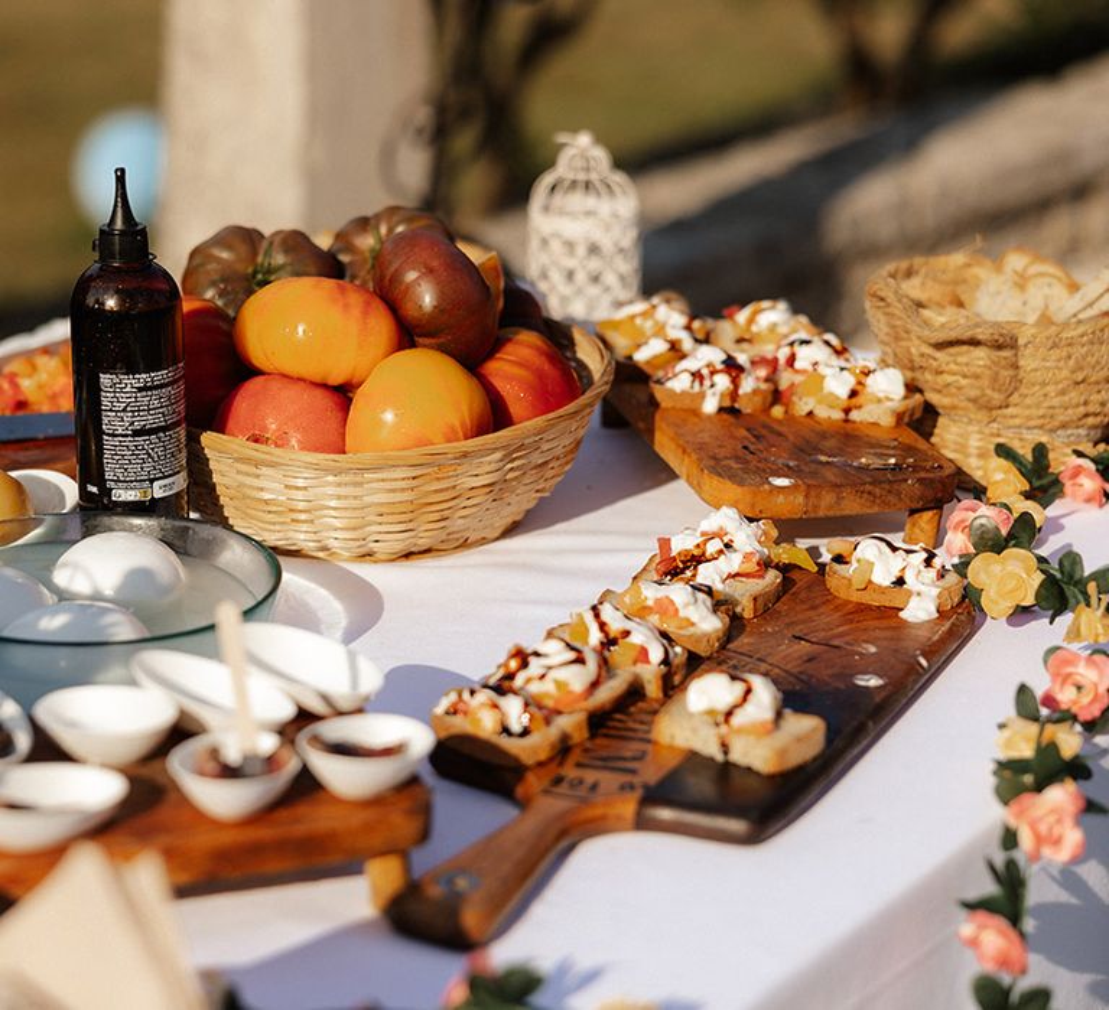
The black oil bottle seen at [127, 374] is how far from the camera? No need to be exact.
I'd say 54 in.
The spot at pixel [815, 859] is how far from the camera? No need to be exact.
I'd say 47 in.
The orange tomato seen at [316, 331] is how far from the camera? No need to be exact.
I'd say 58 in.
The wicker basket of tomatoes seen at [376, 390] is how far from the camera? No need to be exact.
I'd say 57 in.
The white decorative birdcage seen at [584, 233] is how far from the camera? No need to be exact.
I'd say 84 in.
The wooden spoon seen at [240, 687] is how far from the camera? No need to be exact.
I'd say 44 in.
